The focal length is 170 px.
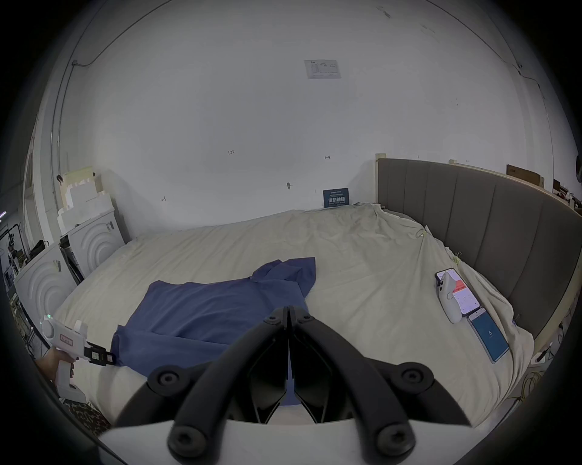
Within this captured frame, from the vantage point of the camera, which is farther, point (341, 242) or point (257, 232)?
point (257, 232)

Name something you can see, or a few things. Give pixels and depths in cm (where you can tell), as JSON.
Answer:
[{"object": "plain white wall", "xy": [252, 126], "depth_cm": 93.3}, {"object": "grey padded headboard", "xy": [472, 220]}, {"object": "whole bed", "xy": [362, 251], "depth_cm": 55.5}]

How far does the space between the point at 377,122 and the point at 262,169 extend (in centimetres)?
84.5

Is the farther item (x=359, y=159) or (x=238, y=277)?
(x=359, y=159)

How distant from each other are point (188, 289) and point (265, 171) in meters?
0.832

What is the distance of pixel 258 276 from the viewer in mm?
470

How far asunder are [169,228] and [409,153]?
77.34 inches

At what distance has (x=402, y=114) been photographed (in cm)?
87.0

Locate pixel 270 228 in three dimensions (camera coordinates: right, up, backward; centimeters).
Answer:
(-10.8, 2.5, -89.3)

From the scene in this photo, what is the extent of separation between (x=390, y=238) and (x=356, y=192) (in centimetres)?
60.1

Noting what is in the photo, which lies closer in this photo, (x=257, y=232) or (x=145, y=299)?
(x=145, y=299)

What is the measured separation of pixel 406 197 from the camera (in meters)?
0.679

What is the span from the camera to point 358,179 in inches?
42.36

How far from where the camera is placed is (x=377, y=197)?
3.340ft

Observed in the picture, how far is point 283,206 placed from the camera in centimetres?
114.4

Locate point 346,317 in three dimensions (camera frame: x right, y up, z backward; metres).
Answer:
(0.123, -0.189, -0.344)

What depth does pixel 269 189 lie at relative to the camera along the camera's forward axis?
1099mm

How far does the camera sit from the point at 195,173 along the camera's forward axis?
40.71 inches
